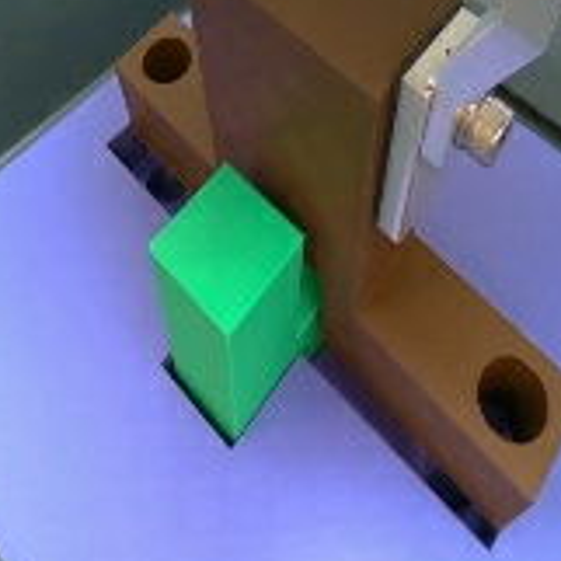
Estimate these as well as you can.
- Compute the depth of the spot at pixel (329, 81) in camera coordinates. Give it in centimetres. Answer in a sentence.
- The spot at pixel (329, 81) is at a depth of 11.2cm.
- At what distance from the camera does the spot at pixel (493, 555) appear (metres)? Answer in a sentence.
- The spot at pixel (493, 555) lies at roughly 0.167m from the camera.
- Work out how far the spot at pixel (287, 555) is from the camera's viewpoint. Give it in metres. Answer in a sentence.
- The camera is separated from the spot at pixel (287, 555) by 0.166m.
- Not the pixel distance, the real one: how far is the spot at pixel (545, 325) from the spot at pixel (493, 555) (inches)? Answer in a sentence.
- The straight-line distance between the spot at pixel (545, 325) and the spot at pixel (493, 555) is 2.7in.
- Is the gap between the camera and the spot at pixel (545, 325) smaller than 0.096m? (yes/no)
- no
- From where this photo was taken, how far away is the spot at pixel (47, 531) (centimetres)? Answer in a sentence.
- The distance between the lens and the spot at pixel (47, 531) is 16.6cm.
